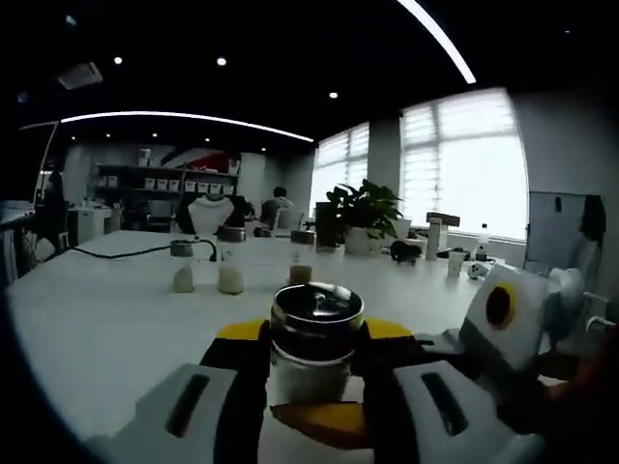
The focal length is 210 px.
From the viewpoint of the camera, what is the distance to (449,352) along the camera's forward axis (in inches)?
3.92

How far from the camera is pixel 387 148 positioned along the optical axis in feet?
8.83

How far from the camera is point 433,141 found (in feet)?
6.86

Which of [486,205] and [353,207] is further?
[486,205]

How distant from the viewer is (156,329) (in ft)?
0.56

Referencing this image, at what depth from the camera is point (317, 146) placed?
14.484 ft

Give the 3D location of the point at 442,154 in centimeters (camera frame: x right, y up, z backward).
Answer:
(153.5, 93.1, -200.5)

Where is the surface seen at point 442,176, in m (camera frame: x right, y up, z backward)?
(1.498, 0.645, -2.022)

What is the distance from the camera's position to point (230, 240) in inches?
12.92

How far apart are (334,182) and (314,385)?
12.805ft

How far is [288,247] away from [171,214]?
396.9 centimetres

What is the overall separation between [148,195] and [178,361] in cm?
535.5

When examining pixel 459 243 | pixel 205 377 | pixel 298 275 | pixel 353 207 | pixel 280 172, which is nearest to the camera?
pixel 205 377

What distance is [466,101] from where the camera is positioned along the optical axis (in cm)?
158.0

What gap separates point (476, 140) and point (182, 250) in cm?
261.6

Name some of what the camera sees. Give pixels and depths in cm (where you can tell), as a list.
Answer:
- seasoning bottle (316, 372): 7.8 cm
- shiny metal cap (317, 314): 8.1 cm
- white table (97, 319)
- potted plant (363, 213): 93.1 cm
- black cable (121, 255)

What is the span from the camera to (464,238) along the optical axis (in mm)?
1744

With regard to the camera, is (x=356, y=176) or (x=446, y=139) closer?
(x=446, y=139)
